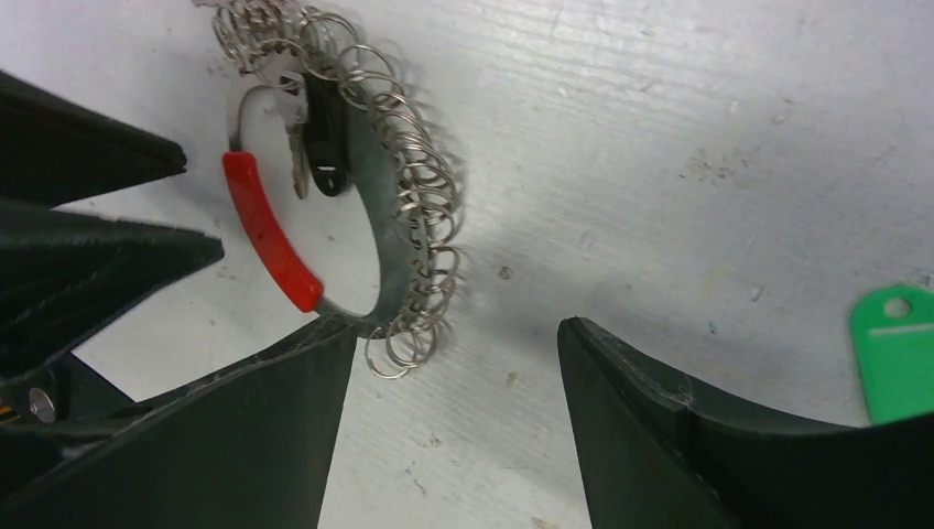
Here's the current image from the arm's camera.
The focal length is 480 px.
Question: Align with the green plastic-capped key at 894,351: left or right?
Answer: right

